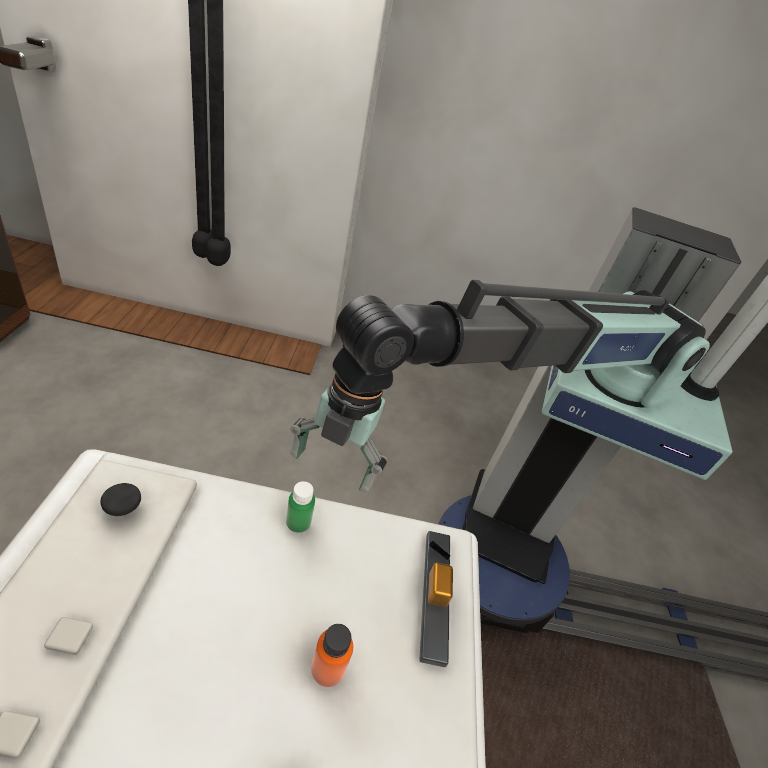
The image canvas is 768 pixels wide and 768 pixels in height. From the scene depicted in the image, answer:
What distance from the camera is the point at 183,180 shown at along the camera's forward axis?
6.985 feet

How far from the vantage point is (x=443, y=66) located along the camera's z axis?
2.044m

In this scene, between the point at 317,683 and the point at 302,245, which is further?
the point at 302,245

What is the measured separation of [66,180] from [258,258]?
87.5cm

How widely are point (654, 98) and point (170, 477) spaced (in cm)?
230.5

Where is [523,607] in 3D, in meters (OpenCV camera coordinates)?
(0.405, 0.649, 1.450)

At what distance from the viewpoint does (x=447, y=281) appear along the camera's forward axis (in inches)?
104.11

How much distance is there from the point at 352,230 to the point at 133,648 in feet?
6.560

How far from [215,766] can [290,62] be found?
203.2 cm

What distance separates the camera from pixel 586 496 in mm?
2164

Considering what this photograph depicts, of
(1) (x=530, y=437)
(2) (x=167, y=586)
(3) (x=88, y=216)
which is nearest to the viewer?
(2) (x=167, y=586)

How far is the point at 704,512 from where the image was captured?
2.233 metres

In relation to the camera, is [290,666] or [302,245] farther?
[302,245]

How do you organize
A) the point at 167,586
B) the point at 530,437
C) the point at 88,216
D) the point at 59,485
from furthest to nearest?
the point at 88,216 > the point at 530,437 > the point at 59,485 > the point at 167,586

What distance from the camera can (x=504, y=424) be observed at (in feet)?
7.923

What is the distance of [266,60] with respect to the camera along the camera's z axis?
1.815 metres

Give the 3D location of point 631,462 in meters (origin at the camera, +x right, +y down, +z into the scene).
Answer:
(1.184, 0.375, 2.390)

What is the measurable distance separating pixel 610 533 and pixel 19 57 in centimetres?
280.9

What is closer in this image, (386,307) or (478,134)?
(386,307)

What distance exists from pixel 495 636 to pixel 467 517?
0.382 m

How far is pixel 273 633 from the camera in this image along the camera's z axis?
2.166 feet

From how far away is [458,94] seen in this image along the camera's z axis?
210.0 centimetres

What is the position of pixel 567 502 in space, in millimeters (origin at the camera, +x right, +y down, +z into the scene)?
(548, 354, 1493)
